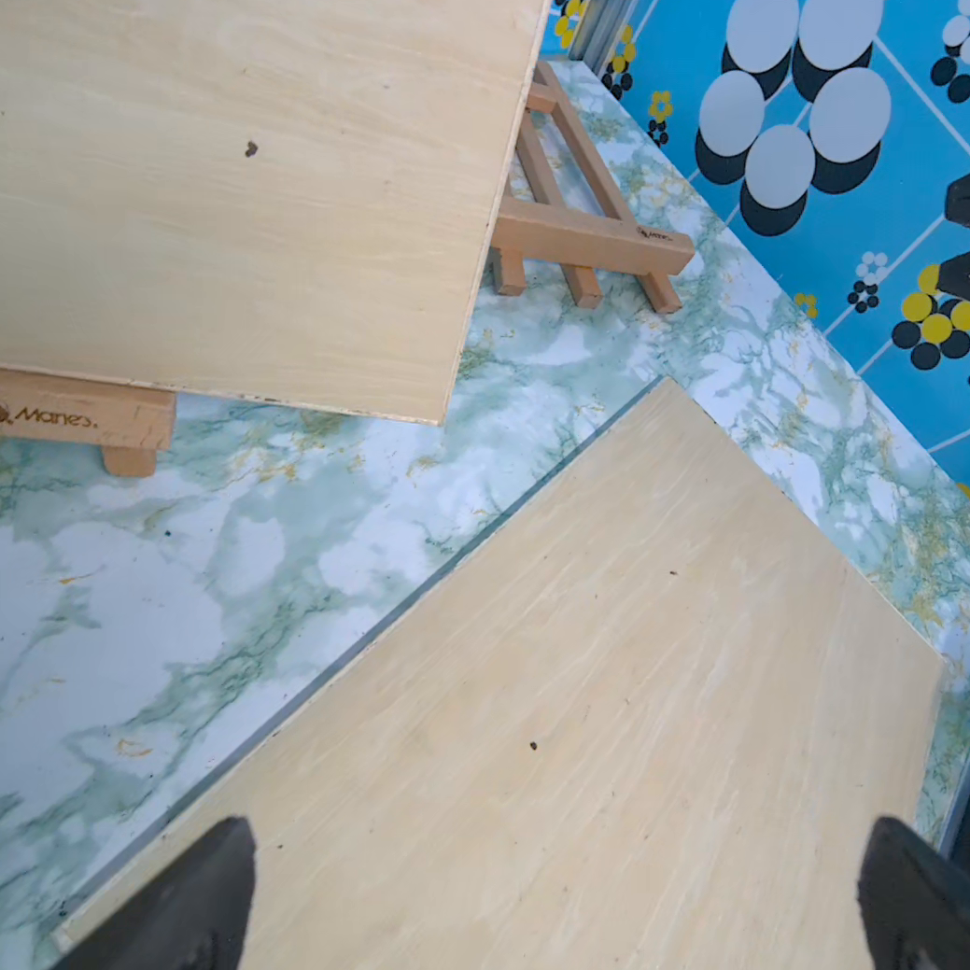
Operator: Side of the wooden easel bar at pixel x=26, y=404 with respect to the end effector: left or right?
Robot: Hmm, left.
Operator: To get my fingers lined up with the plywood board at pixel x=561, y=808, which way and how far do I move sideways? (in meters)
Robot: From here, 0.008 m to the right.
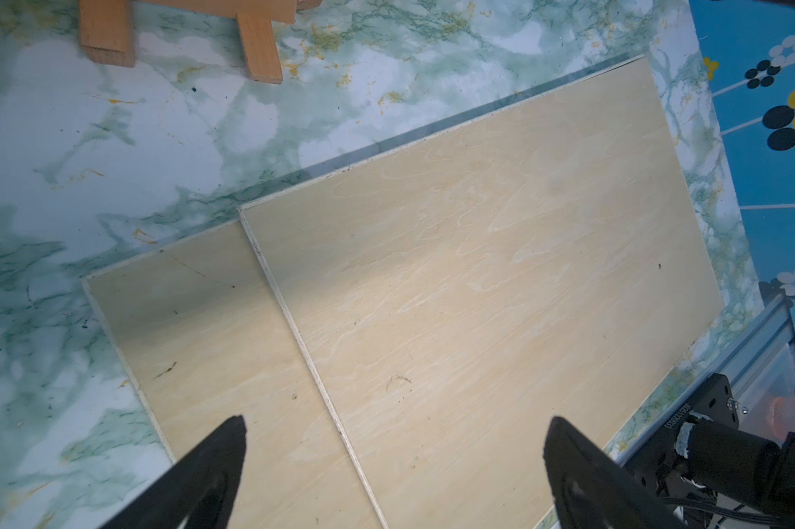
Operator: Side of the plywood board at pixel x=495, y=280 with respect to the end effector: left or right?
Robot: Hmm, right.
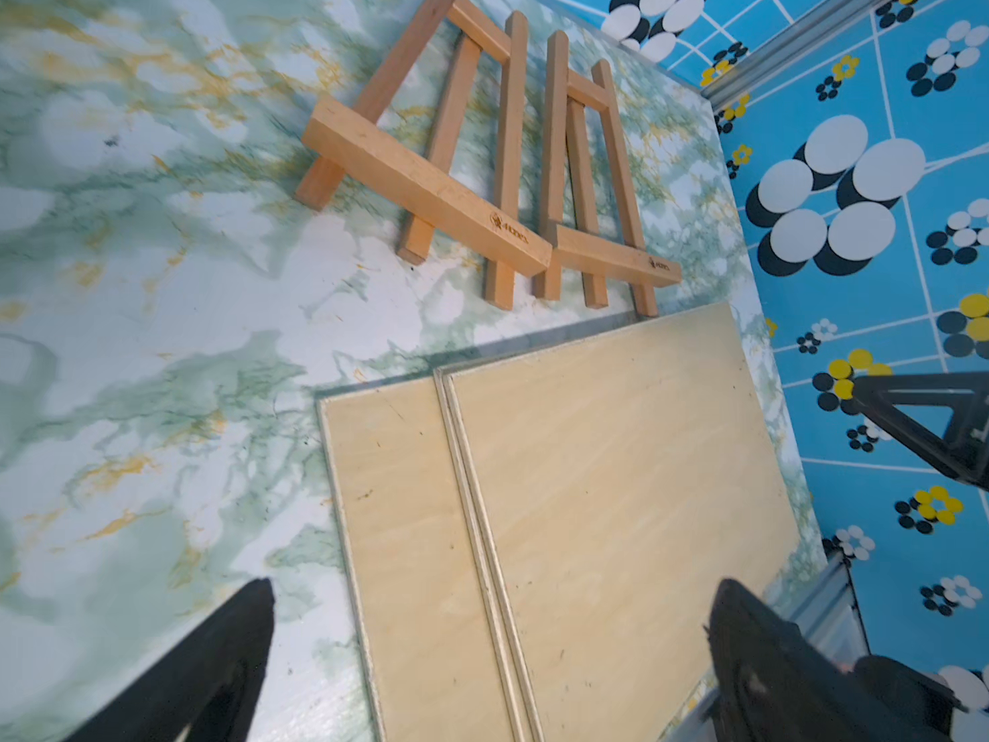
Operator: Side of the plywood board at pixel x=629, y=484 with respect to the end effector: left or right?
Robot: Hmm, right.
